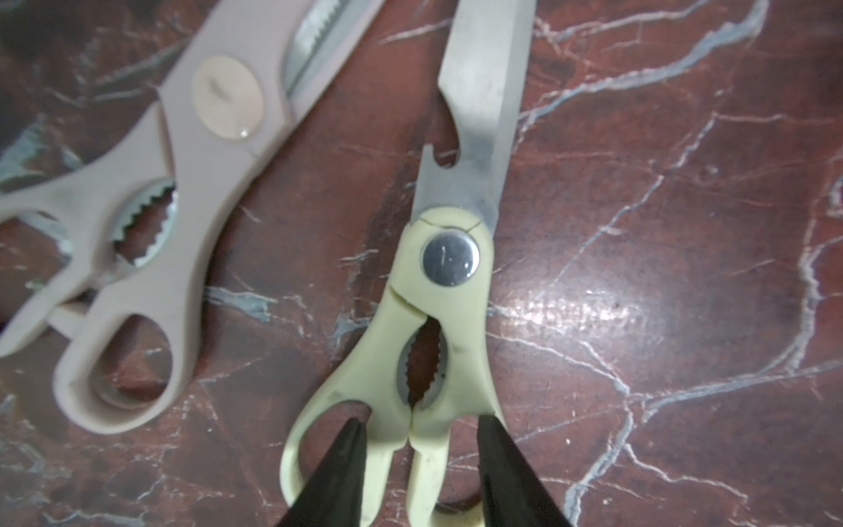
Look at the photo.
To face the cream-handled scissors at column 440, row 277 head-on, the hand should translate 0.5 centimeters right and 5.0 centimeters up.
